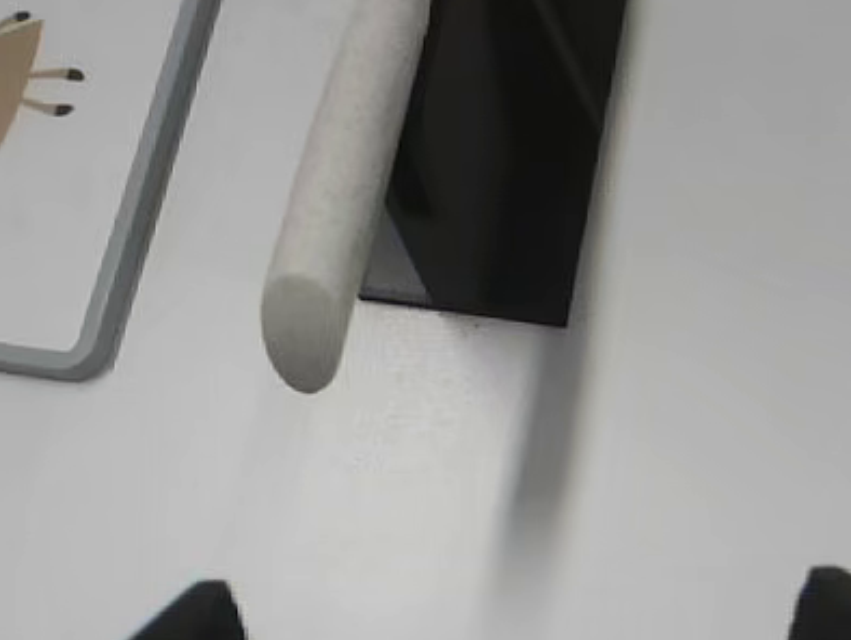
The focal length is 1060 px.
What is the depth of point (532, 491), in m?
0.364
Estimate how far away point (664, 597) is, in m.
0.351
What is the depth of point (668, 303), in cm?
37.7
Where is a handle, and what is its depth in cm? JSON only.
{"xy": [355, 137], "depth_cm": 24.0}
